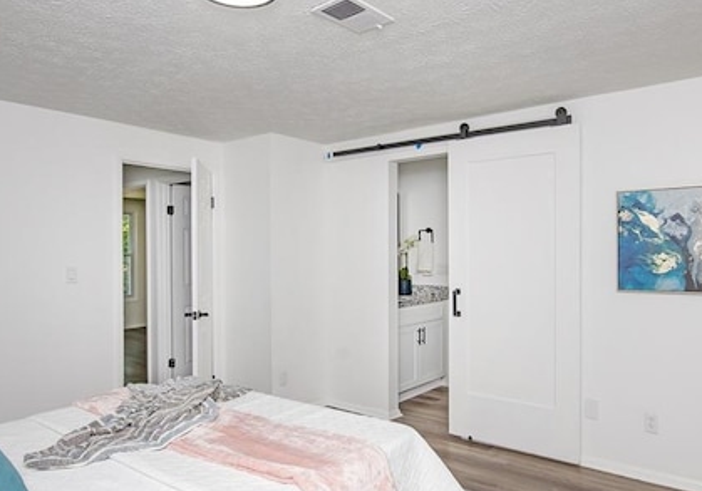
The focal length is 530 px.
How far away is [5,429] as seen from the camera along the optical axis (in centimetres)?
234

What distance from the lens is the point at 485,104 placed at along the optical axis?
3597mm

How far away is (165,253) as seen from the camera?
17.1 feet

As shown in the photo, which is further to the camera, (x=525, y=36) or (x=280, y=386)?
(x=280, y=386)

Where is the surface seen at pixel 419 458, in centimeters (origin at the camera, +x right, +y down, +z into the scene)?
(30, 91, 218)

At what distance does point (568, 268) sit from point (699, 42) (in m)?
1.49

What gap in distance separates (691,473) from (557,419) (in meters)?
0.81

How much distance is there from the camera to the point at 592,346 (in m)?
3.32

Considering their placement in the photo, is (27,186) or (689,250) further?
(27,186)

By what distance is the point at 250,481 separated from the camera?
1751 millimetres

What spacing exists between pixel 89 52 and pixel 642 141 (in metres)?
3.14

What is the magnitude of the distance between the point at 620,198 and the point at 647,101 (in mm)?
605

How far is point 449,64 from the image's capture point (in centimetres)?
285

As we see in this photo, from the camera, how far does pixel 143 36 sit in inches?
100

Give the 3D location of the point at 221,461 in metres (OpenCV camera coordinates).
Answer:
(-0.46, 0.79, 1.91)

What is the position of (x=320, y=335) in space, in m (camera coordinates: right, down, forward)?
(-0.27, 0.85, 4.87)

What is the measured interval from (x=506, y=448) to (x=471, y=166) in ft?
6.81

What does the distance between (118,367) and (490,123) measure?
11.1 feet

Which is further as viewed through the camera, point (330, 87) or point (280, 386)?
point (280, 386)

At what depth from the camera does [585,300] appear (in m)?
3.36

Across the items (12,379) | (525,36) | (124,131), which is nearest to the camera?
(525,36)

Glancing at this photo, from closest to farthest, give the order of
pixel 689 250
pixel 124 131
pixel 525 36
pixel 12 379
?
pixel 525 36 → pixel 689 250 → pixel 12 379 → pixel 124 131

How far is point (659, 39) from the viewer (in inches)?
97.0
